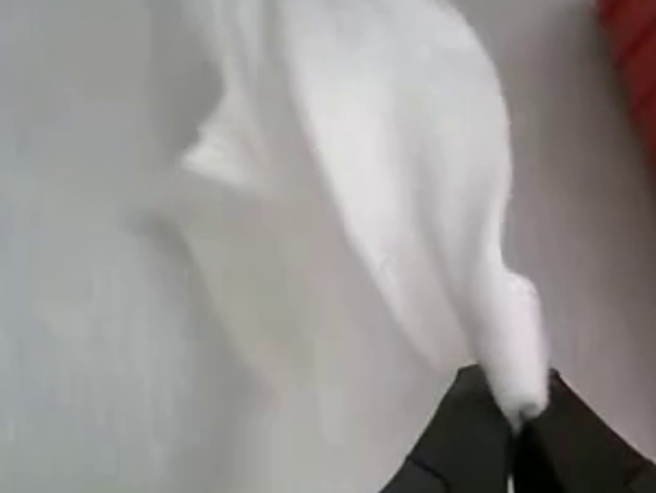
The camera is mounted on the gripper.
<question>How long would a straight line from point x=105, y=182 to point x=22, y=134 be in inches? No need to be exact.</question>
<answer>2 in.</answer>
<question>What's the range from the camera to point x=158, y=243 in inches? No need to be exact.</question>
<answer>17 in.</answer>
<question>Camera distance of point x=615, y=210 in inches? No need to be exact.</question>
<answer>18 in.</answer>
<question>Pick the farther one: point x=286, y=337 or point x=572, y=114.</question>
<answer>Point x=572, y=114.</answer>
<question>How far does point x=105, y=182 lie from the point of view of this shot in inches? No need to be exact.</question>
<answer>17 in.</answer>
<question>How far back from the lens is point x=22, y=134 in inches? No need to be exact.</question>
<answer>18 in.</answer>
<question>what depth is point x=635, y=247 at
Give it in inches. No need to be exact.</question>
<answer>18 in.</answer>
